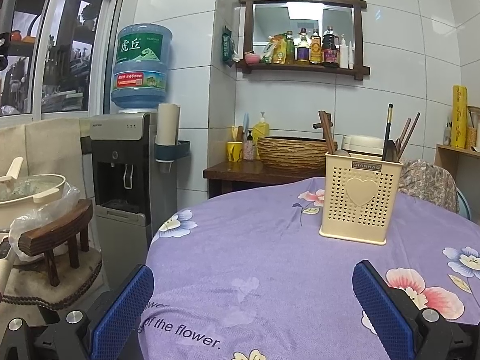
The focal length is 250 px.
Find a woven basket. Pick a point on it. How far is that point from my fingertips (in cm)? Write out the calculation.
Where the fingertips would meet: at (252, 258), depth ≈ 13.1 cm
Woven basket: at (285, 153), depth ≈ 102.8 cm
Forward = object depth - fingertip depth = 102.8 - 13.1 = 89.7 cm
Right of the fingertips ≈ 13.3 cm
Down from the fingertips ≈ -20.3 cm
Straight-line distance = sqrt(forward^2 + right^2 + down^2) = sqrt(89.7^2 + 13.3^2 + (-20.3)^2) = 92.9 cm
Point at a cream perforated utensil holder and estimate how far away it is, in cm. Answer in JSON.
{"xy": [361, 187], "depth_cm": 40.5}
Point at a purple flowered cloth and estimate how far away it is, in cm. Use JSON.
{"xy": [260, 346], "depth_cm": 20.7}
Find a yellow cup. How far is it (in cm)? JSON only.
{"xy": [233, 147], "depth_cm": 131.4}
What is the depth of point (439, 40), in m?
1.026
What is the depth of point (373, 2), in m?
1.070
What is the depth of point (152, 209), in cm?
99.0
